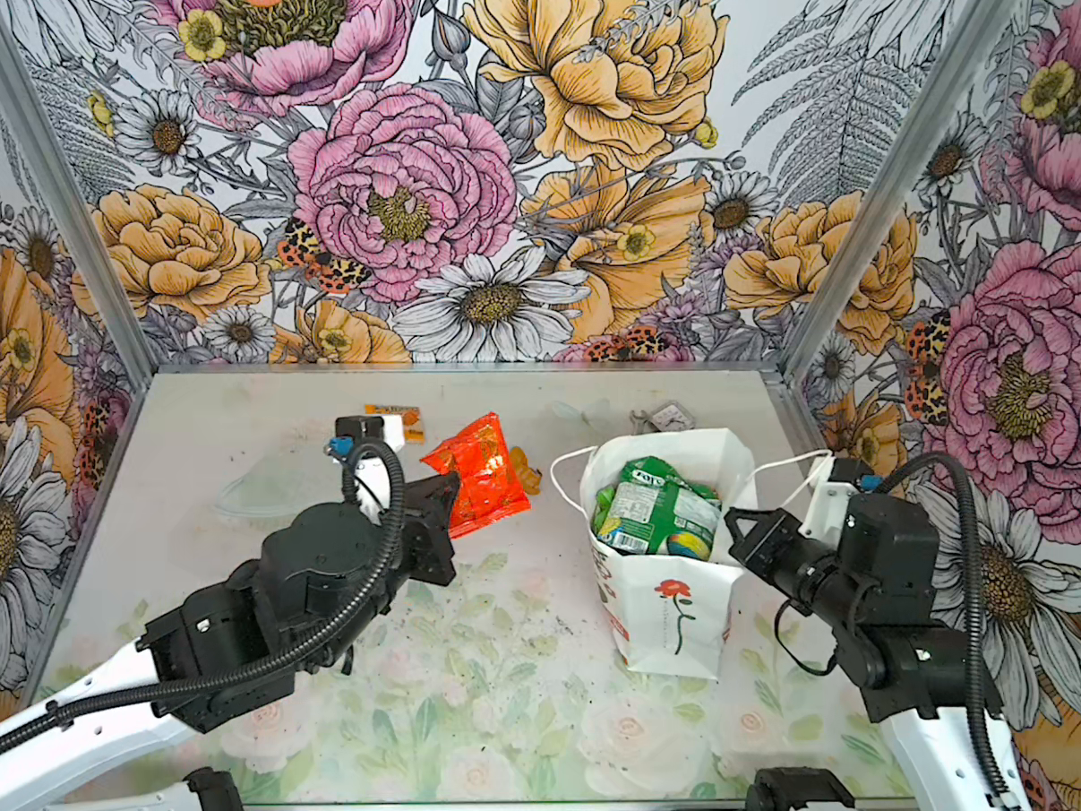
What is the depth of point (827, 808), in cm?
64.2
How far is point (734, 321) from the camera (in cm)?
121.4
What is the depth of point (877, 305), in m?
1.056
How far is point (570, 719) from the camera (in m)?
0.850
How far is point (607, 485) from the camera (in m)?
0.862
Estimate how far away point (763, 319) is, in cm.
121.0
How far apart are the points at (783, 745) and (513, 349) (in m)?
0.737
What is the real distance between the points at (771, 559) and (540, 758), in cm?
37.4
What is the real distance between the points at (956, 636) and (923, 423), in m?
0.563
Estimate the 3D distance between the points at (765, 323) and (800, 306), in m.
0.062
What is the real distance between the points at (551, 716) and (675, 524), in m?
0.290
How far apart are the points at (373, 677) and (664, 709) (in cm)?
37.1
